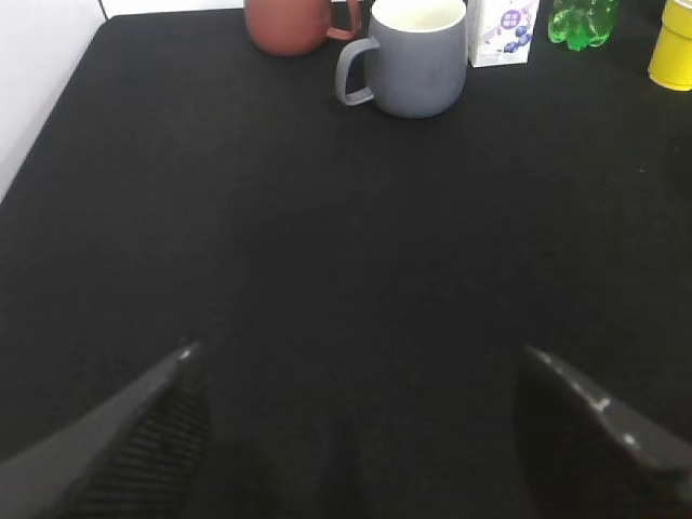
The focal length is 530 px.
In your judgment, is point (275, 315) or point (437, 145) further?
point (437, 145)

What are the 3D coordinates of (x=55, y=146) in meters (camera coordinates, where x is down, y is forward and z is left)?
(-0.081, 0.455, 0.246)

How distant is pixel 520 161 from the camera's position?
16.57 inches

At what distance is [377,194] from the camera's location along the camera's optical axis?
402mm

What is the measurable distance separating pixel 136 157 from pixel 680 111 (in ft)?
1.508

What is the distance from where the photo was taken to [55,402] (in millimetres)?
299

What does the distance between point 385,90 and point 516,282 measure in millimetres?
206

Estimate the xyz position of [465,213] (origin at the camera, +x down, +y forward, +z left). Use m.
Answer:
(-0.021, 0.385, -0.086)

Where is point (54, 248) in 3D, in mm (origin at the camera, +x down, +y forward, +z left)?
(4, 377, 205)

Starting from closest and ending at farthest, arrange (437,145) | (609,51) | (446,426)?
(446,426) < (437,145) < (609,51)

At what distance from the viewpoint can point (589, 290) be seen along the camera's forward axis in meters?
0.336

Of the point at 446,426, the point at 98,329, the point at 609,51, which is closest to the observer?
the point at 446,426

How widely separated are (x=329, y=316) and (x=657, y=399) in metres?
0.186

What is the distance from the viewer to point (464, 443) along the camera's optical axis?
0.902ft

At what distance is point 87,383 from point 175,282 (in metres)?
0.079

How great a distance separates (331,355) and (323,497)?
7.8cm

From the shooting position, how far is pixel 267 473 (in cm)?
26.9

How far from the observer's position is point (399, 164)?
0.424 m

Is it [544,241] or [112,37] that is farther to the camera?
[112,37]

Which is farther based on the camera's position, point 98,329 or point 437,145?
point 437,145

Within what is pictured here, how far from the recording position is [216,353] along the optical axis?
31.6 centimetres

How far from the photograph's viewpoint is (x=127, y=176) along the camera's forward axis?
1.394ft

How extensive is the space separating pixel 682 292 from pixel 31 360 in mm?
396
